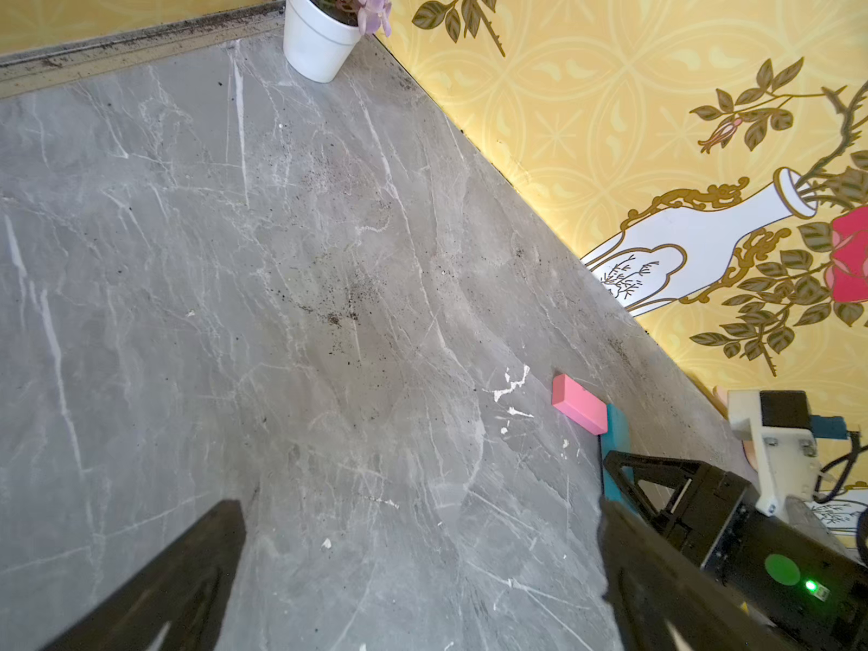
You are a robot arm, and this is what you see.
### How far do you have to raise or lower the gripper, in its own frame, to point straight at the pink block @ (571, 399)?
Down by 12.7 cm.

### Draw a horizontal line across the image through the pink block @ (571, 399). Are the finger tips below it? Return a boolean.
True.

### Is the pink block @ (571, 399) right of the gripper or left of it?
Right.

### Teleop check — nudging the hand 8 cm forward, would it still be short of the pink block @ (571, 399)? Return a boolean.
True

